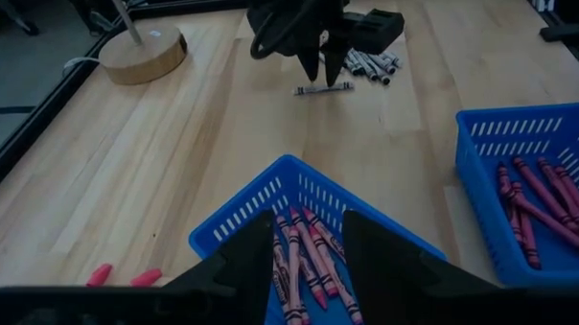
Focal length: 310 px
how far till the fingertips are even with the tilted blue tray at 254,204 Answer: 0.147 meters
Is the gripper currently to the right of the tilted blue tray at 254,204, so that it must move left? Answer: yes
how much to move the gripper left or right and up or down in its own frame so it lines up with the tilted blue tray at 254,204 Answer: 0.037 meters left / 0.063 meters down
